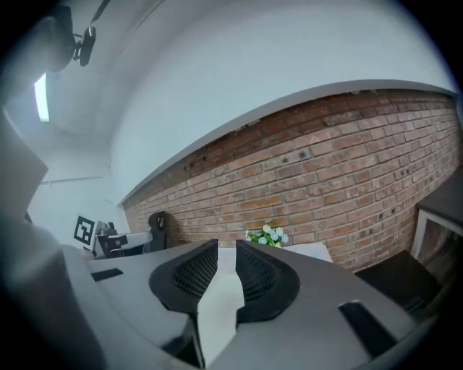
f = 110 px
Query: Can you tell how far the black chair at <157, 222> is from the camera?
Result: roughly 77.6 centimetres
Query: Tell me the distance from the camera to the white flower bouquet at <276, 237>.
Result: roughly 41.9 centimetres
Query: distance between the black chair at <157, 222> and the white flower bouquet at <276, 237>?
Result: roughly 87.4 centimetres
